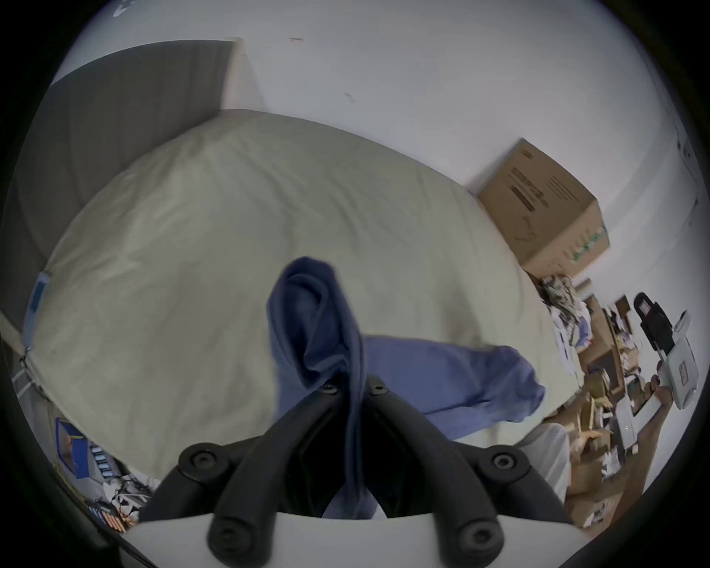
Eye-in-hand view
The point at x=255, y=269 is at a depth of 29.0 cm.
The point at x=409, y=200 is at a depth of 60.7 cm.
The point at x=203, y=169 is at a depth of 36.5 cm.
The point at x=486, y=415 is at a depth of 27.6 cm.
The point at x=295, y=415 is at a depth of 7.0 cm.
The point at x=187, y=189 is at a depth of 31.6 cm.
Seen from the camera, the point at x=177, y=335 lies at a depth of 19.5 cm.
